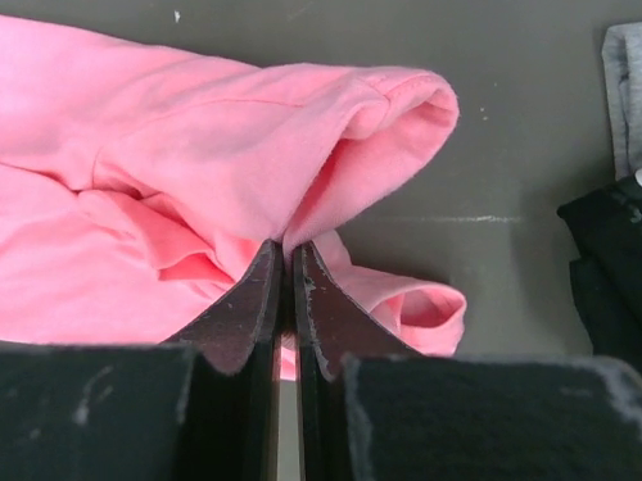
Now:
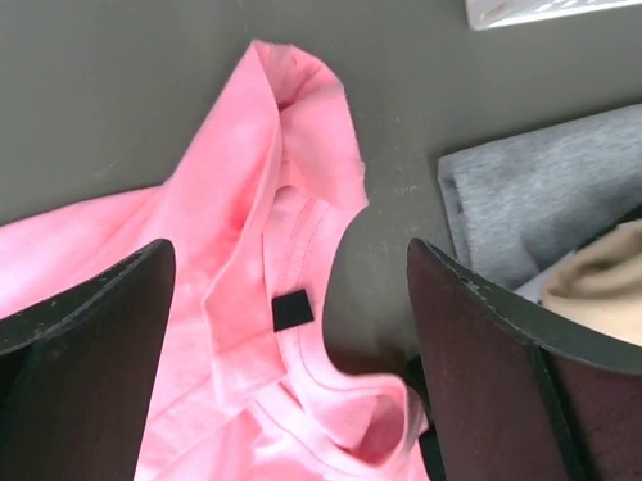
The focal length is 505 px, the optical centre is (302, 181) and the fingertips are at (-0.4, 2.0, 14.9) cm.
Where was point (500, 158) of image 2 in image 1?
out of view
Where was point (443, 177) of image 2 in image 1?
[608, 50]
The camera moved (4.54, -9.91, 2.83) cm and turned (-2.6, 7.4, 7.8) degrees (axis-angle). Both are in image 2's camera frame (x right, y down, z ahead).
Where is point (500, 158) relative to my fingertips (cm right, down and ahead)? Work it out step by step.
Match in image 1: out of view, so can't triangulate
Estimated depth ~ 23.7 cm
Right of the camera = (x - centre x) * depth / focal length = (500 - 302) * 23.7 / 505 = 9.3 cm
Down from the camera = (y - centre y) * depth / focal length = (158 - 181) * 23.7 / 505 = -1.1 cm
From the fingertips = (right, down, depth) - fingertips = (9.3, -1.1, 23.7) - (-0.4, 2.0, 14.9) = (9.7, -3.1, 8.8) cm
If I closed now, would that point be between the fingertips? no
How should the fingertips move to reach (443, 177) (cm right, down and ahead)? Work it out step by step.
Match in image 1: (608, 50)
Lens distortion: small
Without the rotation = (608, 50) rotated by (2.6, -7.4, -7.8) degrees = (508, 0)
Shift in y = 0 - 177 = -177 px
Pixels from centre = 0 - 181 = -181 px
Depth = (focal length * move down - pixels from centre * move ahead) / shift = (505 * (-9.91) - (-181) * 2.83) / (-177) = (-5004.55 - (-512.23)) / (-177) = -4492.32 / (-177) = 25.4 cm
Right of the camera = (x - centre x) * depth / focal length = (443 - 302) * 25.4 / 505 = 7.1 cm
Down from the camera = (y - centre y) * depth / focal length = (177 - 181) * 25.4 / 505 = -0.2 cm
From the fingertips = (right, down, depth) - fingertips = (7.1, -0.2, 25.4) - (-0.4, 2.0, 14.9) = (7.5, -2.2, 10.5) cm
If I closed now, would that point be between the fingertips? no
